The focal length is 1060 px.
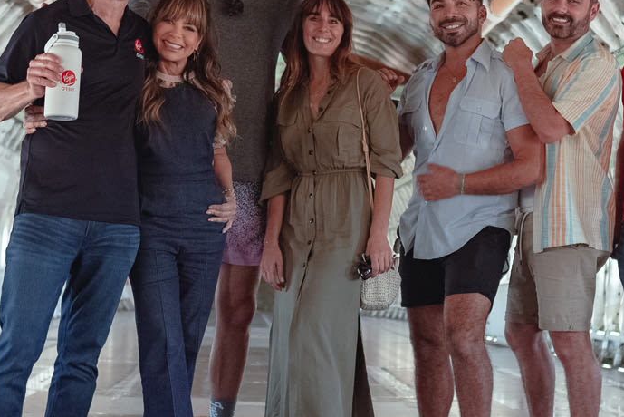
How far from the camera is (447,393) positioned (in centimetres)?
414

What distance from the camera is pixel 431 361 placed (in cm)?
412

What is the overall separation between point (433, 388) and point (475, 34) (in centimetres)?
139

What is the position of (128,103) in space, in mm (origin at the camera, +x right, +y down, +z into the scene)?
(-619, -353, 3569)

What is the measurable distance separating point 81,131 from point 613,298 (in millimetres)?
8964

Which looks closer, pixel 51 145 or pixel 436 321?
pixel 51 145

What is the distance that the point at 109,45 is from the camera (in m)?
3.56

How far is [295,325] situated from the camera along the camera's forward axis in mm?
3852

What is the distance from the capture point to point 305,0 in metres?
3.97

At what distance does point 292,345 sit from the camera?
3853 mm

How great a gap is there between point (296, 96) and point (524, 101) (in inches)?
34.1

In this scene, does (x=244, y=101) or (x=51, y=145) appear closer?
(x=51, y=145)

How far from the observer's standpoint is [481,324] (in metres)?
3.83

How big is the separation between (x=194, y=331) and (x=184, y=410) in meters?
0.29

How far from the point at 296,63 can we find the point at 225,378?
1261mm

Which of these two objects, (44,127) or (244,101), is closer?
(44,127)

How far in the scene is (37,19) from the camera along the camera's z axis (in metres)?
3.55

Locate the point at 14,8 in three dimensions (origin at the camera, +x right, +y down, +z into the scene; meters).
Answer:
(-3.44, -2.32, 12.25)

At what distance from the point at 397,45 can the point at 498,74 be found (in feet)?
39.3

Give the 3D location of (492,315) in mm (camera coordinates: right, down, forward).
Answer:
(2794, 1659, 16489)

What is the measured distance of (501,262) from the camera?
13.0ft
